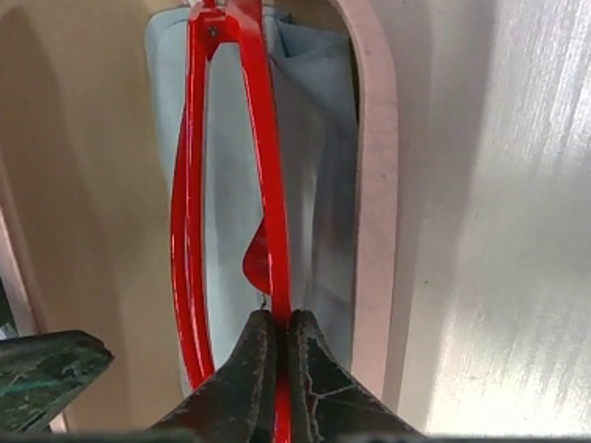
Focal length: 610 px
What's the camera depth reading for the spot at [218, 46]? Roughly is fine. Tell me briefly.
Around 131 mm.
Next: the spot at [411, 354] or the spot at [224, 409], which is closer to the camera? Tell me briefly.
That's the spot at [224, 409].
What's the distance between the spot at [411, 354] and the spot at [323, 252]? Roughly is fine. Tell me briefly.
Close to 37 mm.
